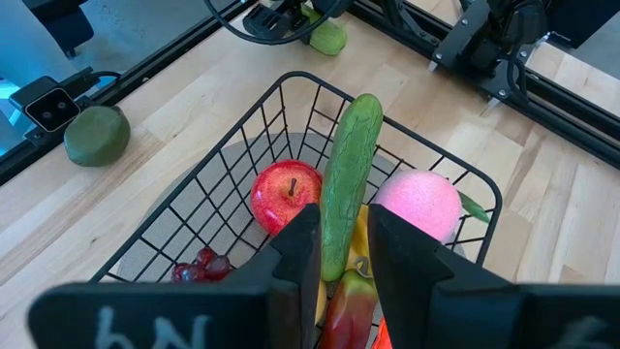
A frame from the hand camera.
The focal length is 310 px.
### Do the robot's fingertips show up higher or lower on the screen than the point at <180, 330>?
In the 2D image, the robot's fingertips appear higher than the point at <180, 330>.

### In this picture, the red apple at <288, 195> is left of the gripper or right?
Pretty sure it's left.

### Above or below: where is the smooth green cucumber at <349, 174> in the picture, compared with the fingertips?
In the picture, the smooth green cucumber at <349, 174> is above the fingertips.

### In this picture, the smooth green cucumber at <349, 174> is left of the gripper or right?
Pretty sure it's right.

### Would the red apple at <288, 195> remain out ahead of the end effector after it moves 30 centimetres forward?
no

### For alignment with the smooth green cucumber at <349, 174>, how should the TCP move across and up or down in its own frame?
The gripper should go 24 millimetres to the right and 39 millimetres down.

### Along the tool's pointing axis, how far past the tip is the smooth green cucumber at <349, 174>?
Something like 152 millimetres.

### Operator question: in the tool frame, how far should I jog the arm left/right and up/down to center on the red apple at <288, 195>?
To center the red apple at <288, 195> on the tool axis, the gripper moves 30 millimetres to the left and 68 millimetres down.

